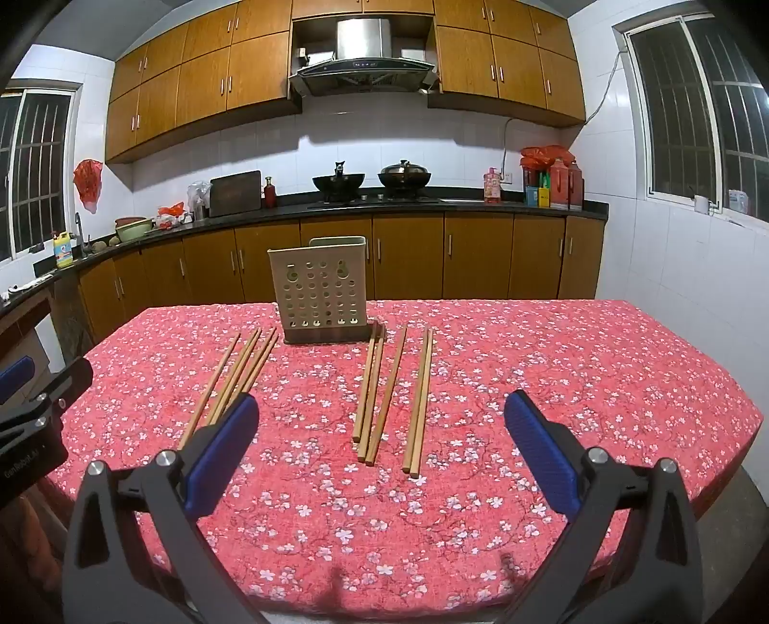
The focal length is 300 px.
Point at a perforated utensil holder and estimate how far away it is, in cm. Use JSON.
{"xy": [318, 280], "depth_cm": 39.0}
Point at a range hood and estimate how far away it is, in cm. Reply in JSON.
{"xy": [364, 66], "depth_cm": 122.3}
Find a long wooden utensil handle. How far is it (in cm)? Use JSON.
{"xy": [426, 334], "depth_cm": 44.0}
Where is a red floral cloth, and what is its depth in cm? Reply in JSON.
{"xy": [311, 529], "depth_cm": 16.6}
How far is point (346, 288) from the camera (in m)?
0.40
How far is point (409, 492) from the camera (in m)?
0.20
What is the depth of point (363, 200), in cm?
158.5
